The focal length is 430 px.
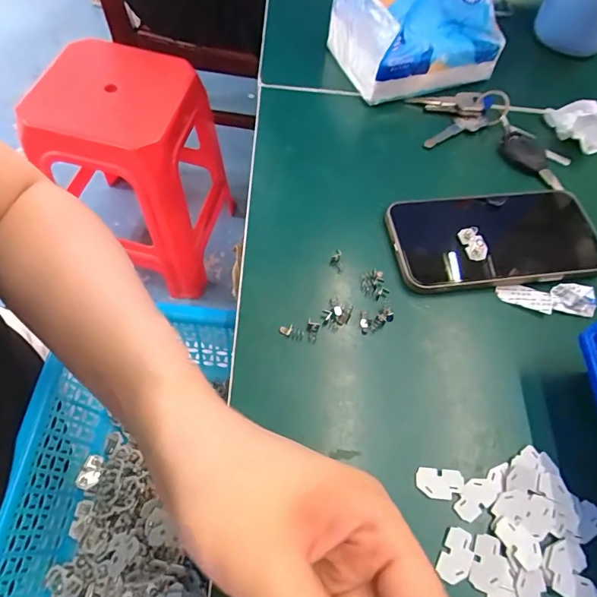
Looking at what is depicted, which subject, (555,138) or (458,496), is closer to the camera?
(458,496)

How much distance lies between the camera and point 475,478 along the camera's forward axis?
247 millimetres

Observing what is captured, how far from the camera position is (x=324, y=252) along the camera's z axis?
31.4 cm

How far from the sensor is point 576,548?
0.232 meters

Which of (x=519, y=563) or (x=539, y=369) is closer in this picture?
(x=519, y=563)

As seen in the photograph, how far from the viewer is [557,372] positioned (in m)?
0.287

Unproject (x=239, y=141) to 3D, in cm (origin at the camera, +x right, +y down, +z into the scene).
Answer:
(-16.8, -44.7, 123.0)

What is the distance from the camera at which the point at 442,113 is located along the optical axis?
39.7 centimetres

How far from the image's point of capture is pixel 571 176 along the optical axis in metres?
0.390

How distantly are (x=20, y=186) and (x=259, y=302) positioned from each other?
16.5cm

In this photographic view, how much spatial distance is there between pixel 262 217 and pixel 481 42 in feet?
0.824

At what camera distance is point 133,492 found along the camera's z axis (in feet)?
1.098

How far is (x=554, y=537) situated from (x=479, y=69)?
0.378 m

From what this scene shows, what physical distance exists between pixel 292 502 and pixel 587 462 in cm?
21.1

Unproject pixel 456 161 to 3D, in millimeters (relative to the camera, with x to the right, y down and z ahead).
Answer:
(138, -120, 379)

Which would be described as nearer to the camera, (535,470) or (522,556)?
(522,556)

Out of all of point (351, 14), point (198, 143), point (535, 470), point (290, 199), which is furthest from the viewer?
point (198, 143)

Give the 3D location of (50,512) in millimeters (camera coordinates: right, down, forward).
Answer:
(-179, 154, 311)

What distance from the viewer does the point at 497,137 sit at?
0.391m

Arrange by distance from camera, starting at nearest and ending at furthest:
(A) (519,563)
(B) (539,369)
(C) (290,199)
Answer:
(A) (519,563), (B) (539,369), (C) (290,199)

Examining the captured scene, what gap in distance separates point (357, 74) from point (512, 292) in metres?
0.238

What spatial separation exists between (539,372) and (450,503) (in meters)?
0.110

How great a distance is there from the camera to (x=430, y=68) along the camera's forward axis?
0.376 metres
